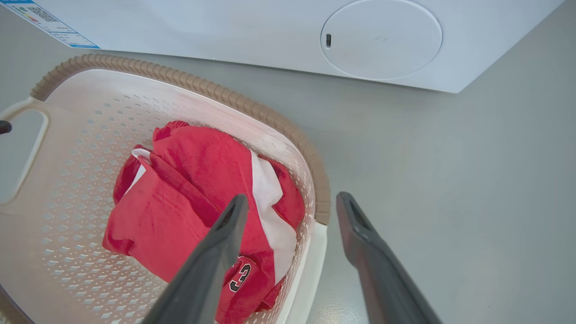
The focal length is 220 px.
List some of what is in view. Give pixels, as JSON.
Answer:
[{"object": "round service cap", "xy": [381, 38]}]

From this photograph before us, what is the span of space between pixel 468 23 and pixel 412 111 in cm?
11.6

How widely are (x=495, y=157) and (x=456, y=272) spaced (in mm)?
137

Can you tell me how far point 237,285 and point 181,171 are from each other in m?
0.135

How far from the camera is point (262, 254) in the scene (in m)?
0.237

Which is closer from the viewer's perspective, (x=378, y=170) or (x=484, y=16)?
(x=484, y=16)

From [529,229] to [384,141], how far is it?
0.179 metres

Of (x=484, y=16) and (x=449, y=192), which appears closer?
(x=484, y=16)

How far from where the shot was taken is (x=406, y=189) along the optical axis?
25.7 centimetres

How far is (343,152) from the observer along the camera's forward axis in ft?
0.840

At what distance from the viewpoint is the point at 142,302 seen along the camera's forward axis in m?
0.226

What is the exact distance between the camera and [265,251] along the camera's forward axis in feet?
0.770

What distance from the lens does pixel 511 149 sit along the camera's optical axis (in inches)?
9.18

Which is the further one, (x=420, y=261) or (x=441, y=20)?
(x=420, y=261)

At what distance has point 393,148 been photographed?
0.261 meters

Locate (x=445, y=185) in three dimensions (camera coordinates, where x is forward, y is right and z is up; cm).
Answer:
(24.9, 18.3, -0.6)

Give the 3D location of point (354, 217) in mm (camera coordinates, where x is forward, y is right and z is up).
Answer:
(87, 27, -15)

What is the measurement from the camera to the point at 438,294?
23.6 cm
